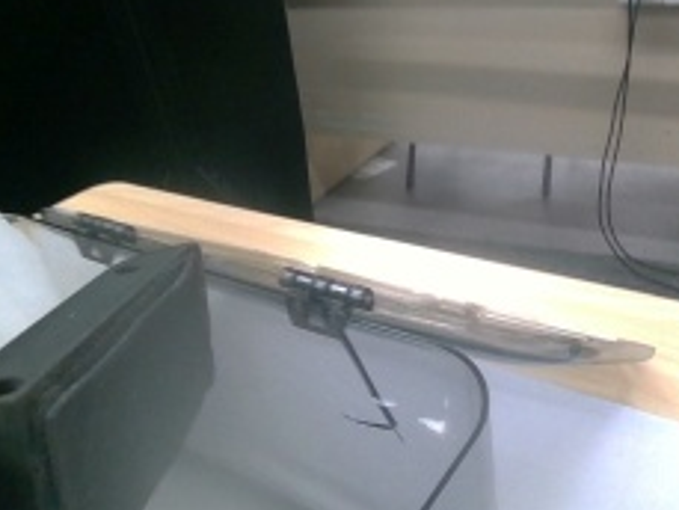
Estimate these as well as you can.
Please tell me the depth of point (597, 137) as seen from the camera. Roughly is fine. Tell me briefly.

4 feet, roughly.

In this picture, how far from the camera is point (461, 203)? Roughly is fine. Tell me briefly.

6 feet, roughly.

how much further is point (90, 87) than point (300, 481) from the cam
Roughly is fine. Tell me briefly.

Looks like 4 feet.

In this picture, how far from the camera is point (532, 173)? Roughly is fine. Tell me briefly.

Estimated at 6 feet.

Distance between point (532, 173) and point (547, 105) please
Roughly is fine. Tell me briefly.

approx 2 feet

